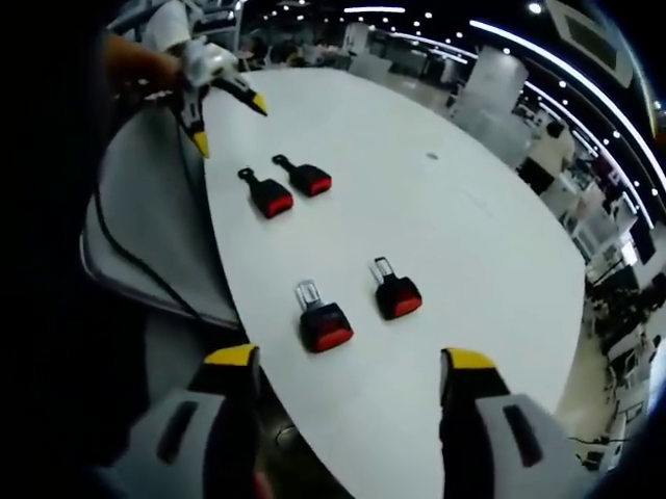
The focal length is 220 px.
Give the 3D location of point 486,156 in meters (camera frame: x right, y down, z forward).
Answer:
(0.635, -0.430, 0.735)

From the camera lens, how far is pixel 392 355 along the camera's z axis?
0.792 ft

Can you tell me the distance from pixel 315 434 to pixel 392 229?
31.7cm

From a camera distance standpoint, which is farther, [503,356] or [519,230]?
[519,230]

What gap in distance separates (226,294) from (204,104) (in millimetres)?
899

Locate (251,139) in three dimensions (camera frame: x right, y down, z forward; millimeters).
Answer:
(-224, -289, 465)

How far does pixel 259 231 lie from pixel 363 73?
181.1 cm

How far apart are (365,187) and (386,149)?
0.21m

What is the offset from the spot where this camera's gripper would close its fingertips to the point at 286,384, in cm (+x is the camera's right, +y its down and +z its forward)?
(-6.2, 7.8, 7.8)

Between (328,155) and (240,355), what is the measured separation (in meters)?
0.46

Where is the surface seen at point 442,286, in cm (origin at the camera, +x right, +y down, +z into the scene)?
(15.6, 4.8, 31.0)

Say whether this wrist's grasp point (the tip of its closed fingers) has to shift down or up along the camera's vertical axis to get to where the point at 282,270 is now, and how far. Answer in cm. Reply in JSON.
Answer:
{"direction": "up", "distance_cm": 4.1}

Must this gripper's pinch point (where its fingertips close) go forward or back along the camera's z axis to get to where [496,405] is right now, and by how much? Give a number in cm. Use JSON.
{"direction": "back", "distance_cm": 7.9}

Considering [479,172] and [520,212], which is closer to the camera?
[520,212]

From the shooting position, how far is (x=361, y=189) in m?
0.40

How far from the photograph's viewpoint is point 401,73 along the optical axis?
3.69 metres

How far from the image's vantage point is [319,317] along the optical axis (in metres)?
0.23

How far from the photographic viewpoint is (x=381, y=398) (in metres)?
0.21

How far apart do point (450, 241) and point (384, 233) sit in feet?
0.43

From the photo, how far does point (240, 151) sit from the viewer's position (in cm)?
43.0

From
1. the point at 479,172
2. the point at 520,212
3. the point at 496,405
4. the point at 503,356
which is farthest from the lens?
the point at 479,172

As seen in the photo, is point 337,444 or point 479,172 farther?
point 479,172

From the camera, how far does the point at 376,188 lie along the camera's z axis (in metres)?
0.41

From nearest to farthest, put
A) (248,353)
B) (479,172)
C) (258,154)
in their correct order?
1. (248,353)
2. (258,154)
3. (479,172)

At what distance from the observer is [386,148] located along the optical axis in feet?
1.75

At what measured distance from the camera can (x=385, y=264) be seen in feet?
1.03

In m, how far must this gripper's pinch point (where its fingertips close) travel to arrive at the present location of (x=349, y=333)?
0.11
